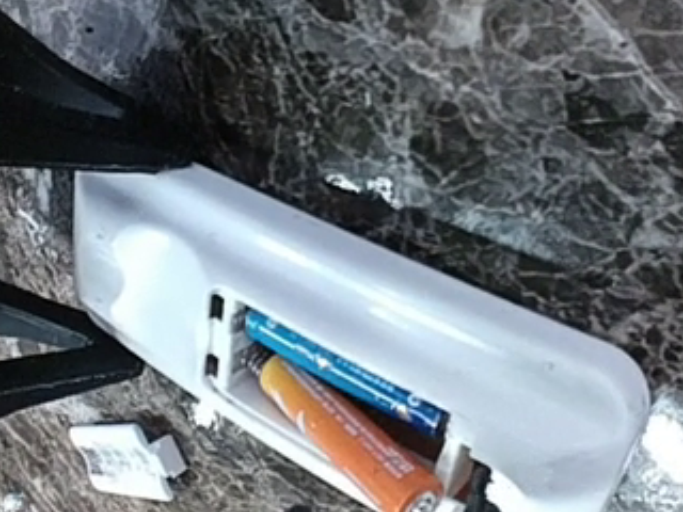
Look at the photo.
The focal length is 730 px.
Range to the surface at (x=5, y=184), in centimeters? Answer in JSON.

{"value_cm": 21.9}

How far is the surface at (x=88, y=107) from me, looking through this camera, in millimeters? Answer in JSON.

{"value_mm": 147}

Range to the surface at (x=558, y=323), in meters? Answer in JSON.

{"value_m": 0.119}

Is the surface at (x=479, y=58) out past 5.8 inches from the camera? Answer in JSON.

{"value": false}

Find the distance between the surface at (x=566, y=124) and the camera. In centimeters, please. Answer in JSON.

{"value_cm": 10.9}

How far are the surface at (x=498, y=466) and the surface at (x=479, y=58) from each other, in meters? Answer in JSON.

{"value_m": 0.066}

